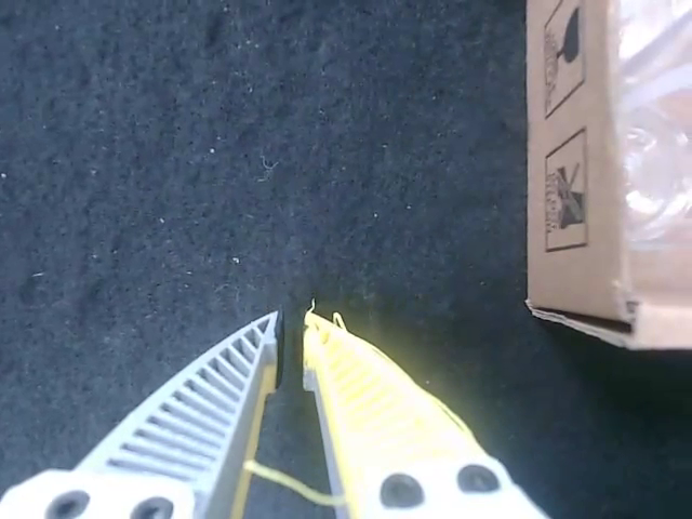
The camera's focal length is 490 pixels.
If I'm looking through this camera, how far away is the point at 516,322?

I'd say 5.1 inches.

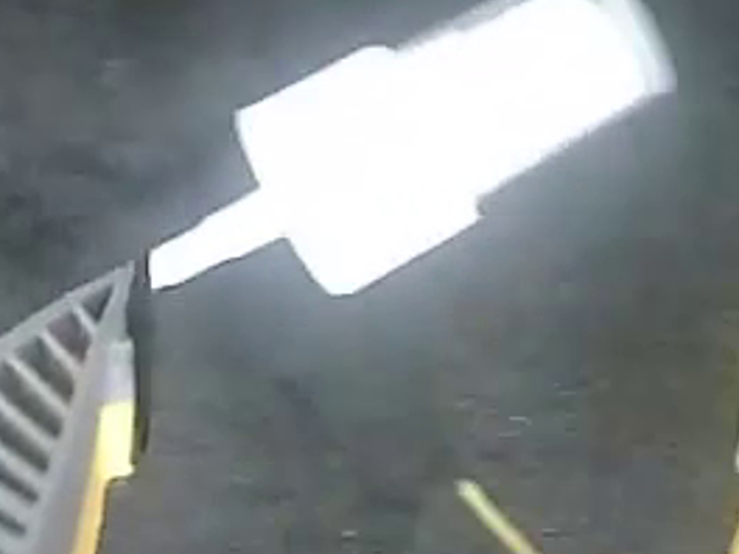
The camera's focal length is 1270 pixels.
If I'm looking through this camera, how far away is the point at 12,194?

I'd say 6.1 inches.

